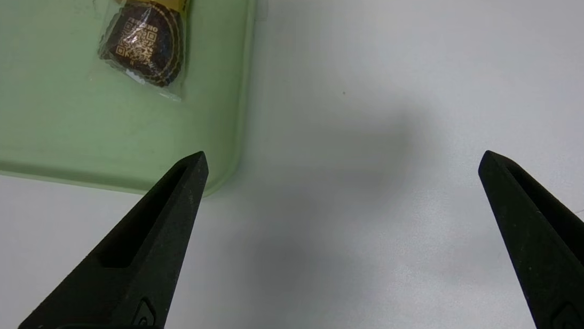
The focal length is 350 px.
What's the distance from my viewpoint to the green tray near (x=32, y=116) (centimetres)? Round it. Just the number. 24
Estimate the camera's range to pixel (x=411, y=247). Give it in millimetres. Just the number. 199
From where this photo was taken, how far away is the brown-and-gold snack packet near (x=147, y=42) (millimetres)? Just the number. 190
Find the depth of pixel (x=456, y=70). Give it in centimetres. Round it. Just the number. 19
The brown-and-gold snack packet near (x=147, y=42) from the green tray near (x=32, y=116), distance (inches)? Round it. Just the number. 4
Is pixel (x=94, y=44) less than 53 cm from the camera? Yes
